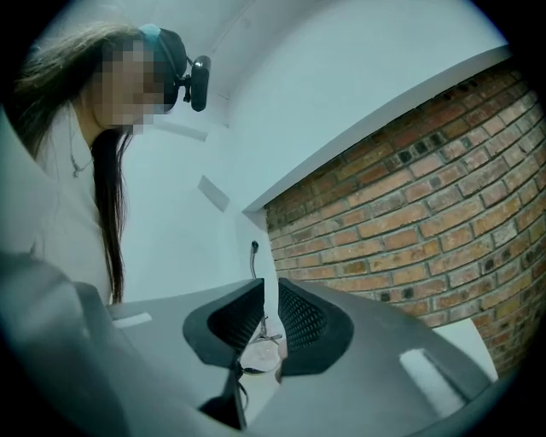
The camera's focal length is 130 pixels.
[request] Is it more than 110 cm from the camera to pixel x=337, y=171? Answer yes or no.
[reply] no
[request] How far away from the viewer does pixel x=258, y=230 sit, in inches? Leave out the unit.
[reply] 29.8
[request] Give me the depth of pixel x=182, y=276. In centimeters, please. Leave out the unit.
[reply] 48.8
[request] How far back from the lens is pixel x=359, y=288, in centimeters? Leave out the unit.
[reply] 36.9
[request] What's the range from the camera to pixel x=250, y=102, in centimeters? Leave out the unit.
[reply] 73.1
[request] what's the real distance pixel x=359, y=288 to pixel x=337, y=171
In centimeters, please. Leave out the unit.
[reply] 45.1
